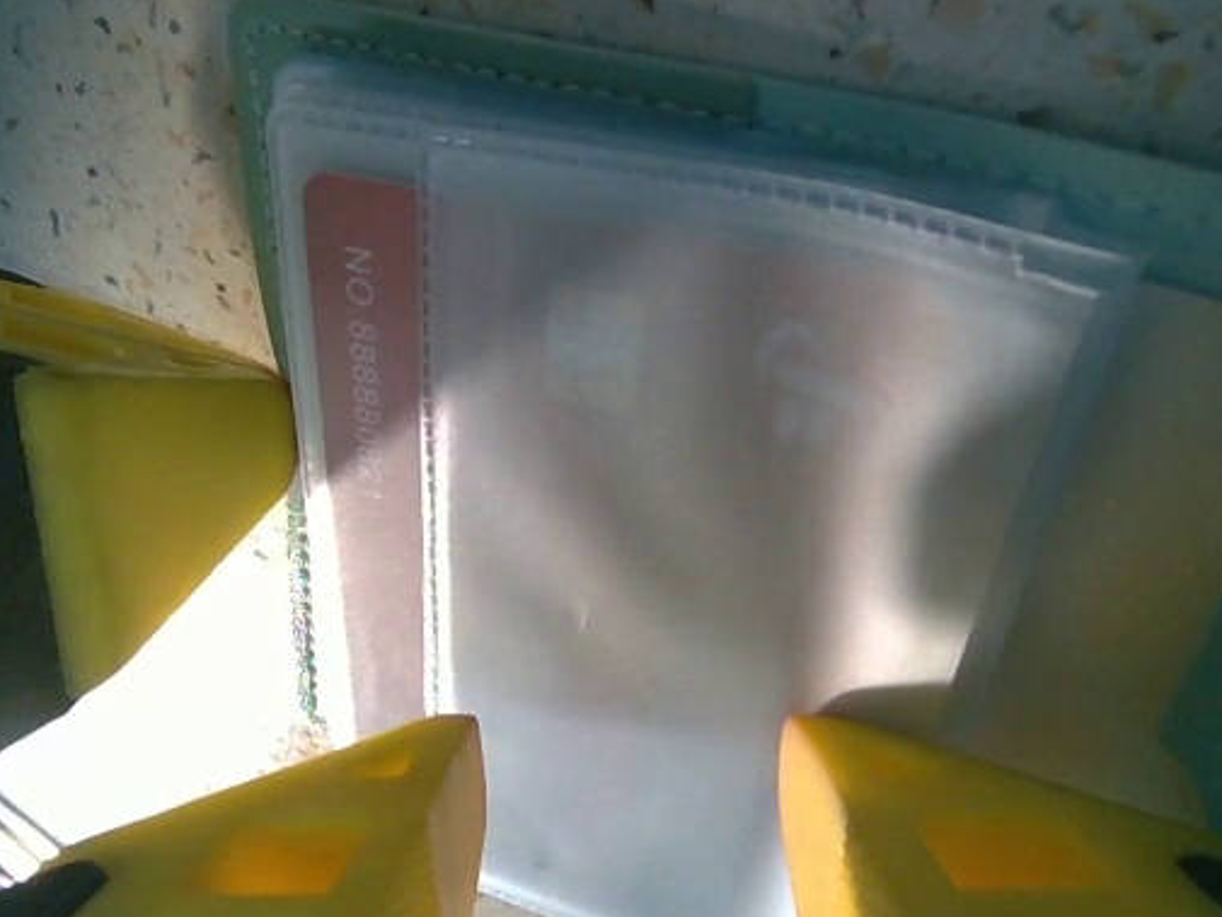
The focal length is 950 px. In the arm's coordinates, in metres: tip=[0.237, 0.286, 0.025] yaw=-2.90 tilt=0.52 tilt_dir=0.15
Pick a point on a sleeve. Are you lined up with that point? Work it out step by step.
Sleeve: at (763, 550)
Where the gripper would land: (655, 735)
Offset right in the image ≈ 0.009 m
Offset up in the image ≈ 0.025 m
Image right, in the arm's axes = (cos(yaw), sin(yaw)) = (cos(-2.90), sin(-2.90)) = (-0.971, -0.239)
Image up, in the arm's axes = (-sin(yaw), cos(yaw)) = (0.239, -0.971)
Move = offset right * image right + offset up * image up = 0.009 * (-0.971, -0.239) + 0.025 * (0.239, -0.971) = (-0.003, -0.026) m
Target = tip + move = (0.237, 0.286) + (-0.003, -0.026) = (0.234, 0.260) m
Length of the move = sqrt((-0.003)^2 + (-0.026)^2) = 0.026 m
Lined up (within 0.02 m)? 0.026 >= 0.02, so no
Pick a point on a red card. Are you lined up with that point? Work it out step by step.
Red card: at (364, 427)
Where the gripper would land: (655, 735)
Offset right in the image ≈ -0.033 m
Offset up in the image ≈ 0.029 m
Image right, in the arm's axes = (cos(yaw), sin(yaw)) = (cos(-2.90), sin(-2.90)) = (-0.971, -0.239)
Image up, in the arm's axes = (-sin(yaw), cos(yaw)) = (0.239, -0.971)
Move = offset right * image right + offset up * image up = -0.033 * (-0.971, -0.239) + 0.029 * (0.239, -0.971) = (0.039, -0.020) m
Target = tip + move = (0.237, 0.286) + (0.039, -0.020) = (0.276, 0.266) m
Length of the move = sqrt(0.039^2 + (-0.020)^2) = 0.044 m
Lined up (within 0.02 m)? 0.044 >= 0.02, so no
